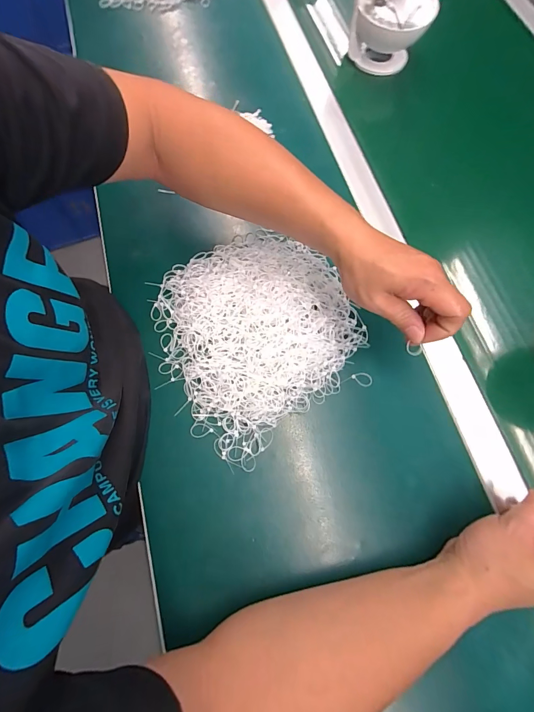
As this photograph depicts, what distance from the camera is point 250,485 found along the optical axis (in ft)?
1.17

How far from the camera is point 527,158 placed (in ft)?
2.03

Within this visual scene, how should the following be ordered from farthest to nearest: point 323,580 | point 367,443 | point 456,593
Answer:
point 367,443, point 323,580, point 456,593

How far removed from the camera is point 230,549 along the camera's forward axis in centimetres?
33.5

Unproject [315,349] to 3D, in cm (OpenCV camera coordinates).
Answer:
(5.4, -0.9, 37.6)

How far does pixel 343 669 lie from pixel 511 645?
0.18 m

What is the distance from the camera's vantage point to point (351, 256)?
0.975 feet

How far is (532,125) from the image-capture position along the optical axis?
1.988 feet

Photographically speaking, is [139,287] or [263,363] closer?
[263,363]

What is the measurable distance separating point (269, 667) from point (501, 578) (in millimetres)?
194

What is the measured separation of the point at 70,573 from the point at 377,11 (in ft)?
2.51

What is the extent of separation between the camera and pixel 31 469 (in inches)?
8.34

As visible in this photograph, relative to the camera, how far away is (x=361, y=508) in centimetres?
35.8

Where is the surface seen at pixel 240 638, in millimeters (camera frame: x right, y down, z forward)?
(-22, 226, 282)

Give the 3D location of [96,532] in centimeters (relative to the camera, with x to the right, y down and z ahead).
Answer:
(-12.1, 12.5, 24.1)

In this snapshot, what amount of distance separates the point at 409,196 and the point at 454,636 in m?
0.77

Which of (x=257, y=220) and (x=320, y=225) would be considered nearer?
(x=320, y=225)

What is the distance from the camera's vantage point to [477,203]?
695 mm

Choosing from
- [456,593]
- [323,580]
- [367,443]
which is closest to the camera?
[456,593]

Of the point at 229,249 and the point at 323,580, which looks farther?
the point at 229,249

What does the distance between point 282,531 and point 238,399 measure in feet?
0.45

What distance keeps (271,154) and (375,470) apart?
0.33 m

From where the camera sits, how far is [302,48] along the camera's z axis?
1.851ft
